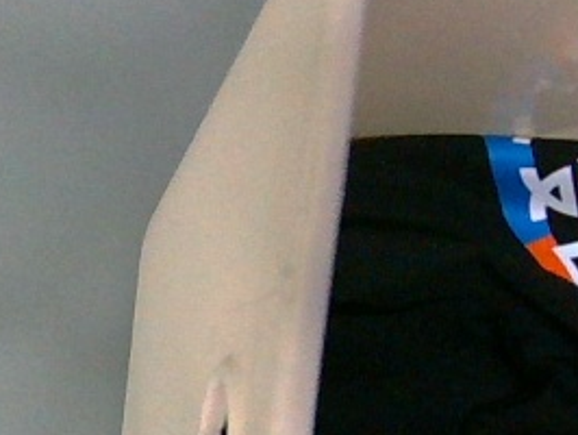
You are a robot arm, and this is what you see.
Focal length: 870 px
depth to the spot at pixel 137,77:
0.282 m
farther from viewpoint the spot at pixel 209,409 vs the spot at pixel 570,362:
the spot at pixel 570,362
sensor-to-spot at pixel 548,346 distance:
0.257 m
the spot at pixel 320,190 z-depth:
0.073 m
